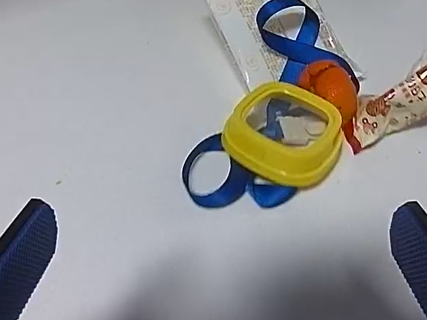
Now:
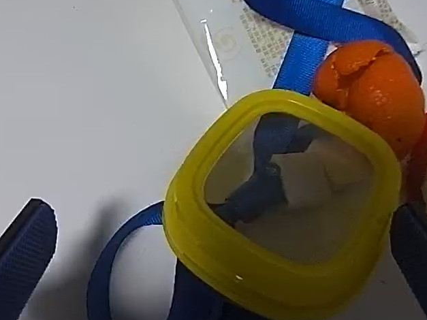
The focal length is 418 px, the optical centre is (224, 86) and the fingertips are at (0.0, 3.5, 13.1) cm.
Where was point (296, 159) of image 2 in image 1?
[289, 119]
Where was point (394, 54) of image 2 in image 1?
[339, 67]
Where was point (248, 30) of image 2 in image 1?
[263, 57]
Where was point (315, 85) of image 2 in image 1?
[298, 83]
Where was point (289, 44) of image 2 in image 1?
[285, 65]
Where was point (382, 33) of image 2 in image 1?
[335, 59]
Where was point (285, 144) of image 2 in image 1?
[282, 110]
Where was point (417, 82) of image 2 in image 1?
[351, 82]
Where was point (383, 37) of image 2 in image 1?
[336, 60]
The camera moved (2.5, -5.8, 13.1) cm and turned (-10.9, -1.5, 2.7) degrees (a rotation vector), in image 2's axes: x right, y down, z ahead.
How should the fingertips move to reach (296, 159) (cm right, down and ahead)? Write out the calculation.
Match in image 1: (289, 119)
Lens distortion: small
With the camera's turn undone = (289, 119) rotated by (10.9, 1.5, -2.7) degrees = (300, 36)
Parallax in y = 36 − 159 = -123 px
Pixels from centre = 36 − 86 = -50 px
Depth = (focal length × move down − pixels from centre × move ahead) / parallax = (418 × (-5.8) − (-50) × 13.1) / (-123) = (-2424.4 − (-655)) / (-123) = -1769.4 / (-123) = 14.4 cm
Right of the camera = (x − centre x) × depth / focal length = (296 − 224) × 14.4 / 418 = 2.5 cm
Down from the camera = (y − centre y) × depth / focal length = (159 − 86) × 14.4 / 418 = 2.5 cm
Offset = (right, down, depth) − fingertips = (2.5, 2.5, 14.4) − (0.0, 3.5, 13.1) = (2.5, -1.0, 1.3) cm
Would closing now pinch that exact spot? maybe
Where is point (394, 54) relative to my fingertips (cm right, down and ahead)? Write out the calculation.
Match in image 1: (339, 67)
Lens distortion: large, but it has little effect on this depth
With the camera's turn undone = (339, 67) rotated by (10.9, 1.5, -2.7) degrees = (351, -21)
Parallax in y = -21 − 54 = -75 px
Pixels from centre = -21 − 86 = -107 px
Depth = (focal length × move down − pixels from centre × move ahead) / parallax = (418 × (-5.8) − (-107) × 13.1) / (-75) = (-2424.4 − (-1401.7)) / (-75) = -1022.7 / (-75) = 13.6 cm
Right of the camera ≈ 5.9 cm
Down from the camera ≈ -1.1 cm
Offset = (right, down, depth) − fingertips = (5.9, -1.1, 13.6) − (0.0, 3.5, 13.1) = (5.9, -4.6, 0.5) cm
Would closing now pinch that exact spot? no
